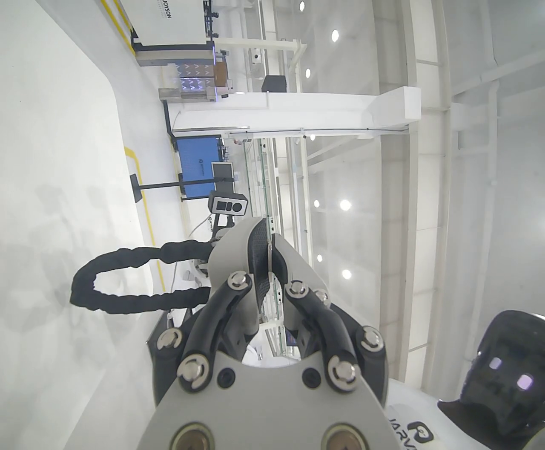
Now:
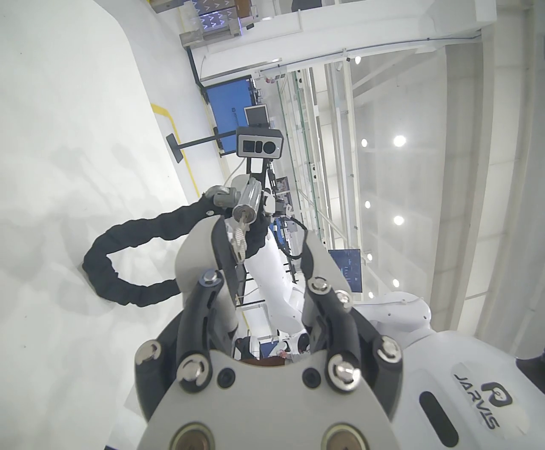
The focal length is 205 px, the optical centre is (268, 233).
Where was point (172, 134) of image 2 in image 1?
[134, 175]
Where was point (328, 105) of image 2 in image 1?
[287, 168]
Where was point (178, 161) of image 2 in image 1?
[136, 201]
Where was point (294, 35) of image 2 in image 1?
[262, 110]
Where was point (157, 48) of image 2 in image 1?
[136, 96]
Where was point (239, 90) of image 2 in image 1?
[208, 145]
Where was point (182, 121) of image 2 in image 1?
[147, 164]
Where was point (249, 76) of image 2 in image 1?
[219, 136]
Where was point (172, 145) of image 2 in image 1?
[134, 185]
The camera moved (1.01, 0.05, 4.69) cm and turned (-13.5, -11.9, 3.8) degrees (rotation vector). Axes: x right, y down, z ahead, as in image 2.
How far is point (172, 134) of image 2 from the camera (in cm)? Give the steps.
Same point in image 1: (134, 175)
Lens distortion: small
Without the rotation = (134, 175) rotated by (13.5, 11.9, -3.8) degrees = (175, 136)
Shift in x = 175 - 172 = 3 px, too small to triangulate
Estimated depth ~ 245.4 cm
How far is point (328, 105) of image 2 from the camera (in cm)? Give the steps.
Same point in image 1: (287, 168)
Lens distortion: small
Without the rotation = (287, 168) rotated by (13.5, 11.9, -3.8) degrees = (330, 102)
Shift in y = 102 - 105 = -3 px, too small to triangulate
Estimated depth ~ 478.5 cm
